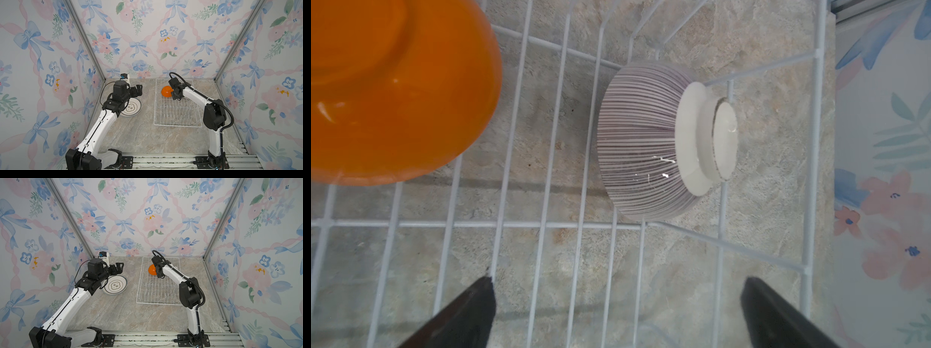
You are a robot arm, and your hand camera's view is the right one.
distance gripper fingertips→the small striped bowl at pixel column 644, row 140 in centimetres? 7
how far is the orange bowl at pixel column 374, row 58 away from the gripper tips
Measure in centimetres. 12
